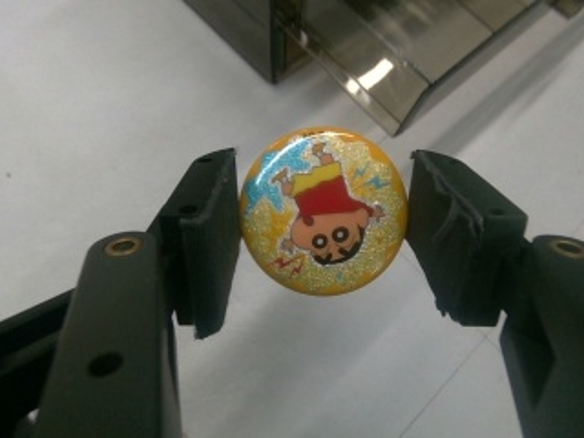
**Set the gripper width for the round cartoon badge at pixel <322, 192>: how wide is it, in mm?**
41 mm, roughly.

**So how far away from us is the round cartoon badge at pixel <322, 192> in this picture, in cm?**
Roughly 9.4 cm.

